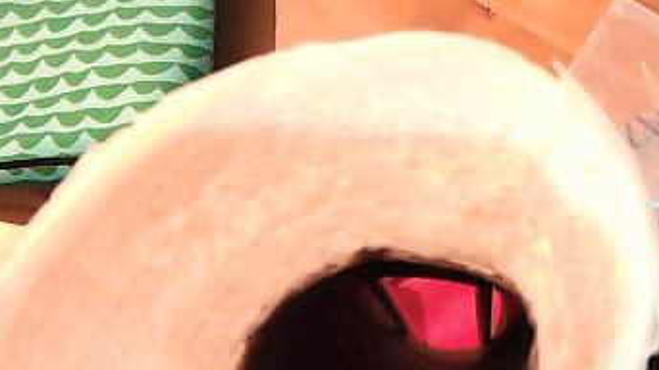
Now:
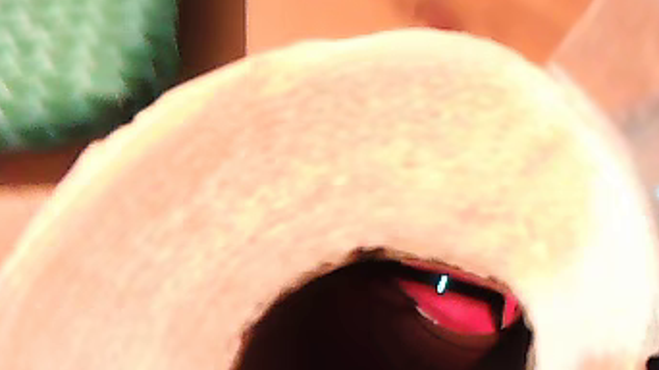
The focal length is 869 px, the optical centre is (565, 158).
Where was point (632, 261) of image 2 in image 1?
moved
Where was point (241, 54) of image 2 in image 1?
hidden
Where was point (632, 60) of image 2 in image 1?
[632, 80]
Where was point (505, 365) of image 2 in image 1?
on the gripper
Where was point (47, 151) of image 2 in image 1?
hidden
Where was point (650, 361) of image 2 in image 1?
on the gripper
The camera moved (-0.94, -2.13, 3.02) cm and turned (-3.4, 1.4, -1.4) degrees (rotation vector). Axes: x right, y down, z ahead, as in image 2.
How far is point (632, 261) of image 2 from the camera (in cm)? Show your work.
In image 1: it moved, so can't triangulate
Estimated depth ≈ 9.9 cm
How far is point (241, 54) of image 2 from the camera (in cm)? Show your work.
In image 1: hidden, so can't triangulate
Estimated depth ≈ 48.4 cm
